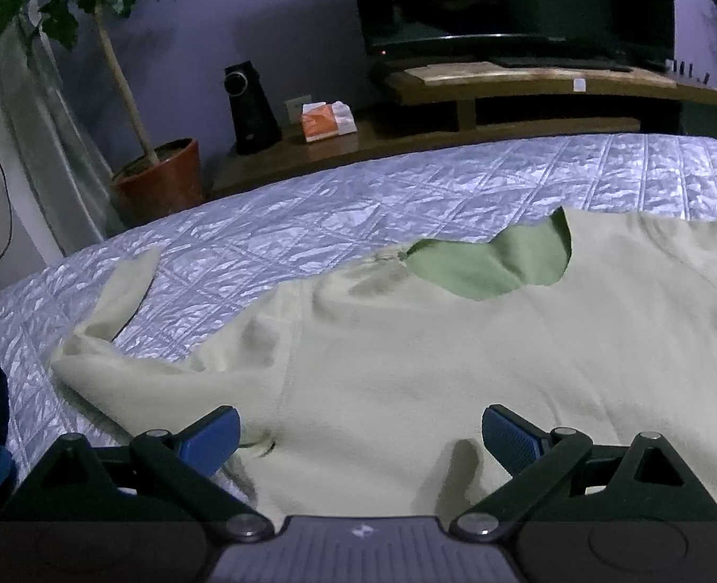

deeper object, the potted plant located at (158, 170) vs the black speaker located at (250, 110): black speaker
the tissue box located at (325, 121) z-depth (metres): 0.995
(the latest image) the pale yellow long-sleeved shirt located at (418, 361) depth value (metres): 0.210
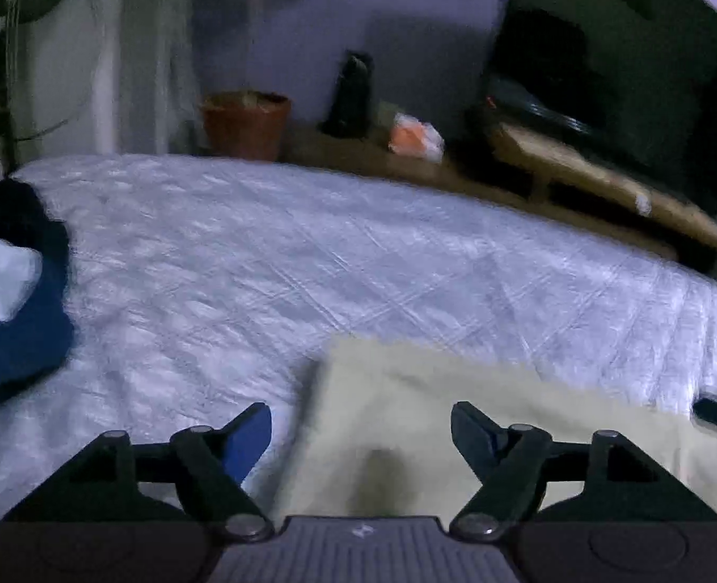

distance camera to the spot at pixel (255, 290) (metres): 0.295
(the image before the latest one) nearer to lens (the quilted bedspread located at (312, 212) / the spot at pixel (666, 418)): spot at pixel (666, 418)
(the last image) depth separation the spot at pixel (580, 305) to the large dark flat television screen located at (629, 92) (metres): 0.457
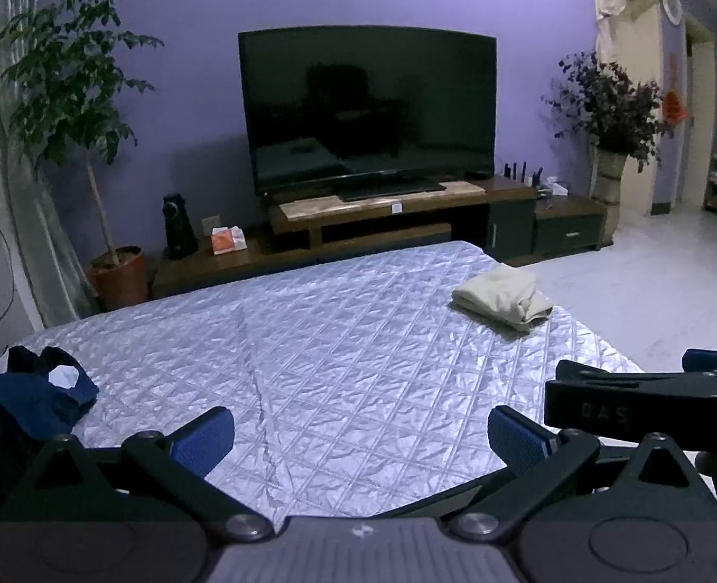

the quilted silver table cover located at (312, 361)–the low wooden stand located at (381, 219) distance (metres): 0.872
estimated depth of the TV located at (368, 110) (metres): 1.251
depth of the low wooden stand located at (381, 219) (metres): 1.367
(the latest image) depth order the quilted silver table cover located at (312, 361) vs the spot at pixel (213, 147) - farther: spot at pixel (213, 147)
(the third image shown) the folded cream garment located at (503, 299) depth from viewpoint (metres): 0.631
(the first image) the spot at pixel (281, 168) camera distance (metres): 0.901
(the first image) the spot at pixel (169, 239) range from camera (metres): 0.415
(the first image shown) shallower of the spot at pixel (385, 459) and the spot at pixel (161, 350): spot at pixel (385, 459)
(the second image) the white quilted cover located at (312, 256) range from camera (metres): 0.341
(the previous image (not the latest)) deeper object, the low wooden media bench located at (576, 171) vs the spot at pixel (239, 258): low wooden media bench located at (576, 171)
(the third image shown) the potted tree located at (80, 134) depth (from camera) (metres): 0.883
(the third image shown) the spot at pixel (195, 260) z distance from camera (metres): 1.259
